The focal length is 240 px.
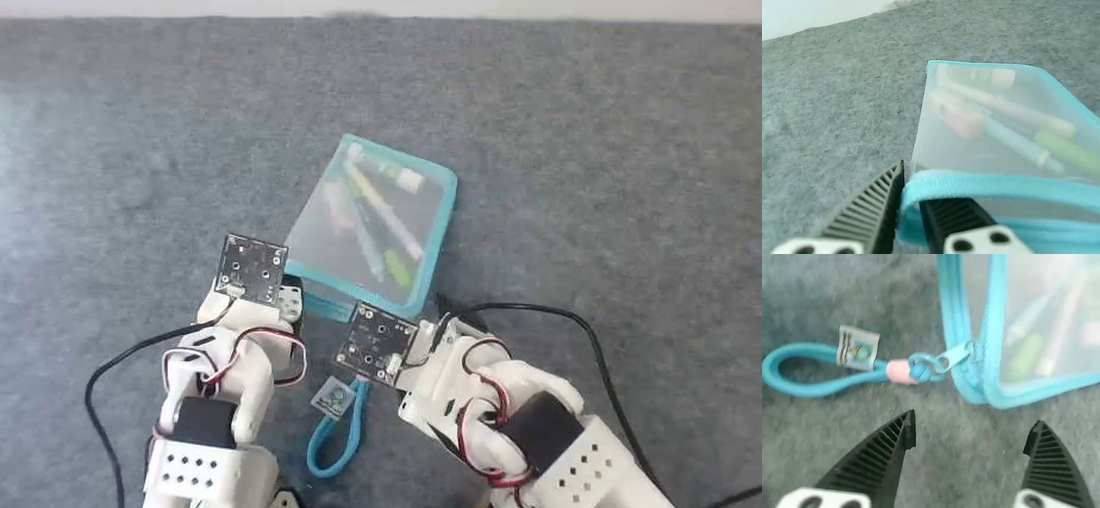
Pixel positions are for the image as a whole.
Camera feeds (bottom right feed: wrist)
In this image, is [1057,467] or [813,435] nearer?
[1057,467]

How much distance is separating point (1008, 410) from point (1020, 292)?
116mm

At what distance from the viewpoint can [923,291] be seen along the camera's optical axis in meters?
0.213

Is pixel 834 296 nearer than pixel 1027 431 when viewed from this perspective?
Yes

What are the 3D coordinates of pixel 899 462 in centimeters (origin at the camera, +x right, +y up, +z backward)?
(-1.6, -3.6, -10.6)

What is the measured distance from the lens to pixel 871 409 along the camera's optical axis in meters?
0.192

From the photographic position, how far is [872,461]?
0.301ft

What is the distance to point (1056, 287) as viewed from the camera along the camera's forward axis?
248mm

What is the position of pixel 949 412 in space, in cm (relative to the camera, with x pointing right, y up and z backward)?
(1.2, -2.7, -20.8)

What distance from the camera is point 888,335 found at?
0.201 m

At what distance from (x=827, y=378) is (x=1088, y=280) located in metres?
0.286

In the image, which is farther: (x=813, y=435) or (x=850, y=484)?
(x=813, y=435)

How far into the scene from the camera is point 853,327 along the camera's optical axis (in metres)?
0.195

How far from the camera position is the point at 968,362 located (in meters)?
0.181

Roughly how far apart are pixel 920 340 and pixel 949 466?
0.111 meters

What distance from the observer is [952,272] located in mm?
183

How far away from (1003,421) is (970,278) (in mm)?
136
